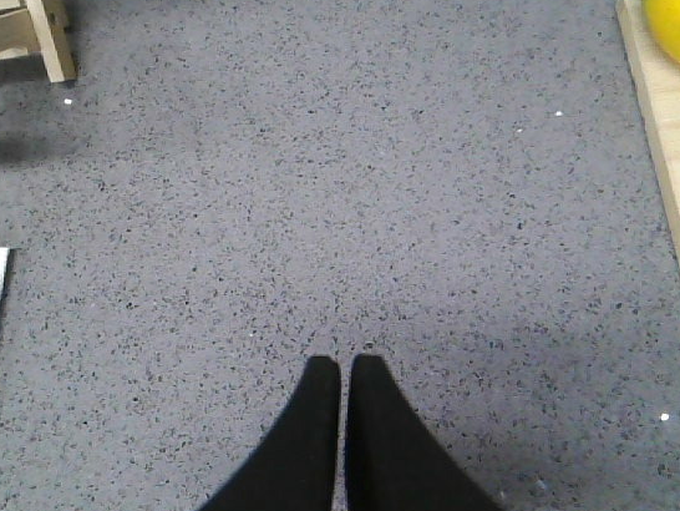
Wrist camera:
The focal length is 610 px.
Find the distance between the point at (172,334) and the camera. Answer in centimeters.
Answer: Close to 34.1 centimeters.
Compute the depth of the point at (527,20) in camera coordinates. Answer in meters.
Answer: That's 0.371 meters.
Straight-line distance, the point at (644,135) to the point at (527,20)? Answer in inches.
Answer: About 3.9 inches apart.
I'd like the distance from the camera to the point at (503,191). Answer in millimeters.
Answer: I'd say 338 millimeters.
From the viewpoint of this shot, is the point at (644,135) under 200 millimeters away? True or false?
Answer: False.
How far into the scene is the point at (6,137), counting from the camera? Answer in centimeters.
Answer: Approximately 40.2 centimeters.
